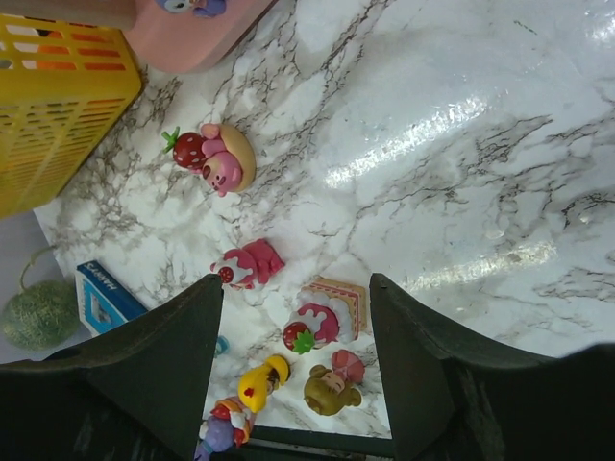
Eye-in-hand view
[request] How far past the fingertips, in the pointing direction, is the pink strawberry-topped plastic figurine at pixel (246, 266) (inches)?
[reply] Around 4.0 inches forward.
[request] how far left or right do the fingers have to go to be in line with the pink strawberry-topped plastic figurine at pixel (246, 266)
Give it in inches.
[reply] For the pink strawberry-topped plastic figurine at pixel (246, 266): 1.8 inches left.
